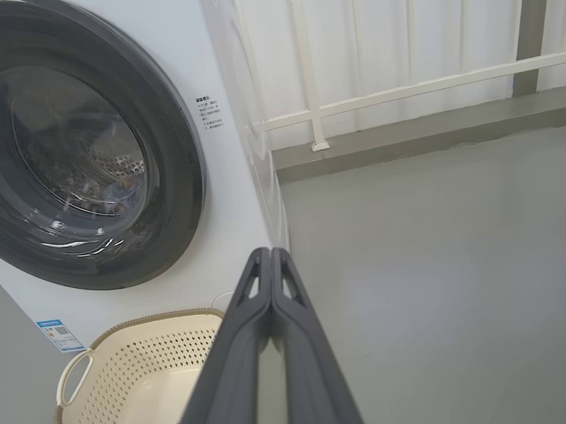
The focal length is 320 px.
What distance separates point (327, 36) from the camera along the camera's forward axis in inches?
41.32

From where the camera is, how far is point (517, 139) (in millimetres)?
1056

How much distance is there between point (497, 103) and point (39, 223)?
143.4 cm

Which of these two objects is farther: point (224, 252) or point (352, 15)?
point (352, 15)

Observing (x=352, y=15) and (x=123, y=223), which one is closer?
(x=123, y=223)

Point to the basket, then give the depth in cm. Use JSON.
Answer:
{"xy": [138, 325], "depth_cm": 56.5}

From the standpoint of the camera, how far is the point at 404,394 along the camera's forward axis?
0.484m

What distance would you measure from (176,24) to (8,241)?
0.460 metres

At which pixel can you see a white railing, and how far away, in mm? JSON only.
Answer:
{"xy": [428, 86], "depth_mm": 1104}

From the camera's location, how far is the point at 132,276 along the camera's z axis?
51.1 cm

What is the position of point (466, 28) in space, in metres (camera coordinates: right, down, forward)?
(0.605, -0.604, 1.045)

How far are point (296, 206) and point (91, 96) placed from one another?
69.6 centimetres

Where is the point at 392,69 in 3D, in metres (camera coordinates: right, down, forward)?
(0.380, -0.496, 1.111)

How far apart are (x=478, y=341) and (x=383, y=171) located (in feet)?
2.146

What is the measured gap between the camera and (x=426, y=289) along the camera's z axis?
0.641m

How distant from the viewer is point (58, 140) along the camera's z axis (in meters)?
0.469

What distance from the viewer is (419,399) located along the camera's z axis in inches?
18.67

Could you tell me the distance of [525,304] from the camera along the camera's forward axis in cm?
56.4

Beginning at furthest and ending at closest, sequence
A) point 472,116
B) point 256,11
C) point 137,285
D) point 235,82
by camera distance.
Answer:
point 472,116 → point 256,11 → point 137,285 → point 235,82
